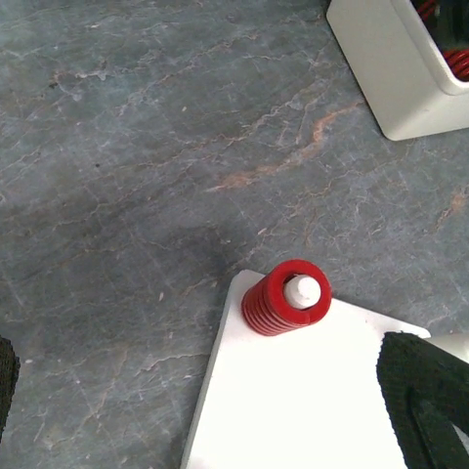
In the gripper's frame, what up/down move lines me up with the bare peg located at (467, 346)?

down 4.3 cm

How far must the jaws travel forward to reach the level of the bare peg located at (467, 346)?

5.9 cm

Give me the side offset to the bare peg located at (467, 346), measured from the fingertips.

right 11.7 cm

